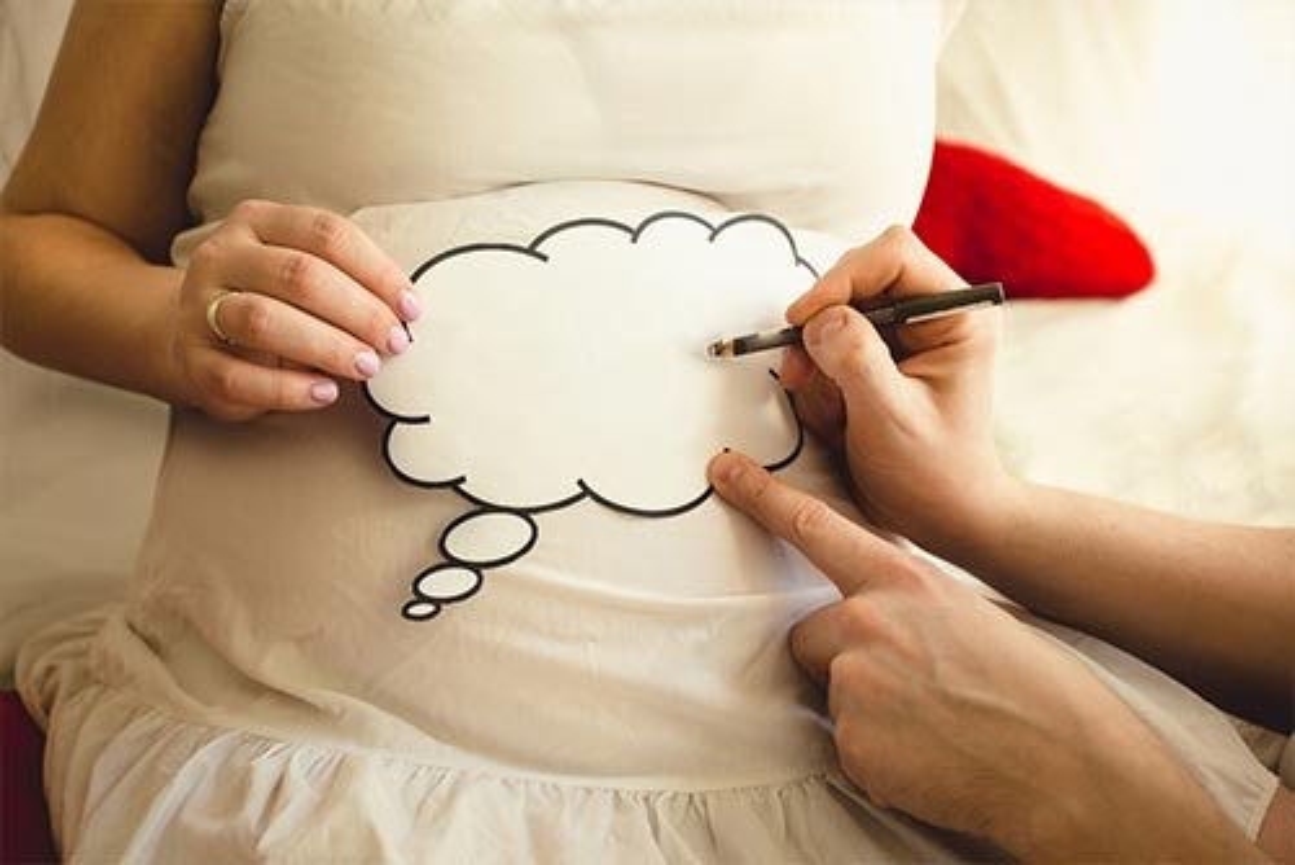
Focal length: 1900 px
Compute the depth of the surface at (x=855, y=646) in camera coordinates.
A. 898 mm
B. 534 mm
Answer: A
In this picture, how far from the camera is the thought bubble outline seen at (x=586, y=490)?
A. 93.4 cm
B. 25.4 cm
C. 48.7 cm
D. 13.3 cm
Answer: A
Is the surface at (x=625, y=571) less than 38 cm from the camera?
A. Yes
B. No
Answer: B
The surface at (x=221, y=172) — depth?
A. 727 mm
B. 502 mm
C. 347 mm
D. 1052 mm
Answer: D
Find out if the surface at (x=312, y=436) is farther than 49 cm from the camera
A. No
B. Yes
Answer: B
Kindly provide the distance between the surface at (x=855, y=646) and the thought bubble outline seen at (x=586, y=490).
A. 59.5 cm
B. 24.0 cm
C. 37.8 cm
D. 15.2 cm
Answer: D
